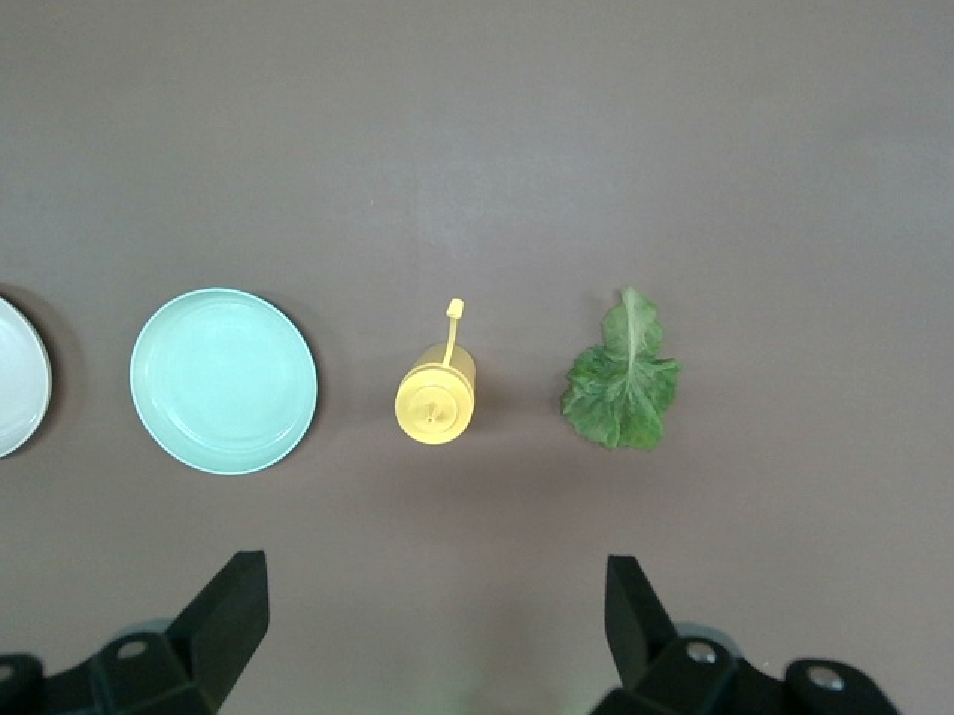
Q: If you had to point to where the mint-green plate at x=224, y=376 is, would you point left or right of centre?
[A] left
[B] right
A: A
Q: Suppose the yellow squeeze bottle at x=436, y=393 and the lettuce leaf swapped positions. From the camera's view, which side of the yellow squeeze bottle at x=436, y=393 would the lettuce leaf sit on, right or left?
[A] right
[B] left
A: B
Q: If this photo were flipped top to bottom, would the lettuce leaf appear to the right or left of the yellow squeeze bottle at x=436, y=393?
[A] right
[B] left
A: A
